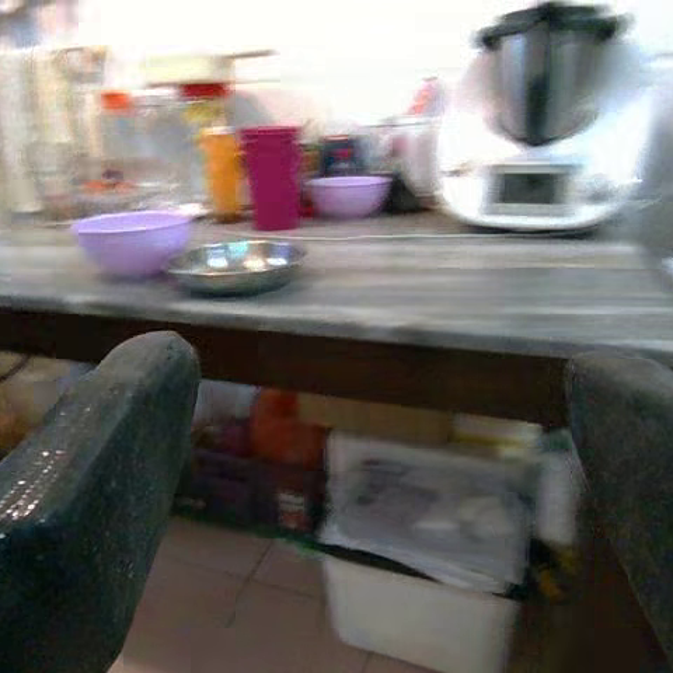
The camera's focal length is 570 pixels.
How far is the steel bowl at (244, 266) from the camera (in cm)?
66.7
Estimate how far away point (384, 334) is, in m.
0.52
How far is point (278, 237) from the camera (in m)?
0.87
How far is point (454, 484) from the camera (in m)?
1.01
